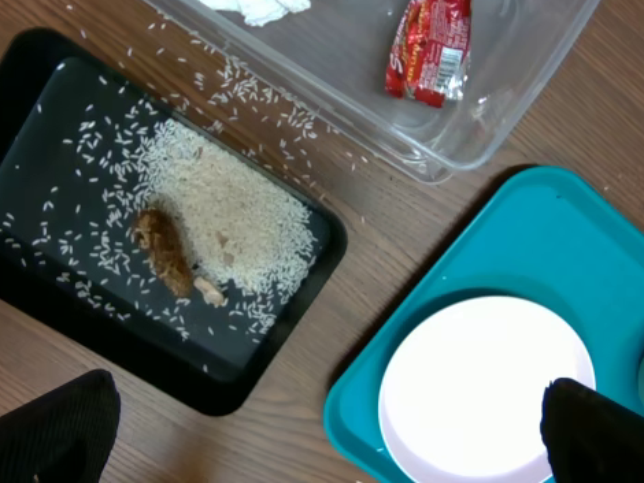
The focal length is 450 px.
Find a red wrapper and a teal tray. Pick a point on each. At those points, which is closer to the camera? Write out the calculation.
Red wrapper: at (430, 45), depth: about 32.1 cm
Teal tray: at (548, 249), depth: about 37.8 cm
Comparison: 32.1 < 37.8
Closer: red wrapper
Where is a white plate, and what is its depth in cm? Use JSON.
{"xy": [476, 364], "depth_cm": 38.7}
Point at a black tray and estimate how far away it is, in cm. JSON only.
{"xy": [10, 156], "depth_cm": 33.9}
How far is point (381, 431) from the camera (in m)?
0.372
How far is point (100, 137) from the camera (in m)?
0.340
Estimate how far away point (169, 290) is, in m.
0.362
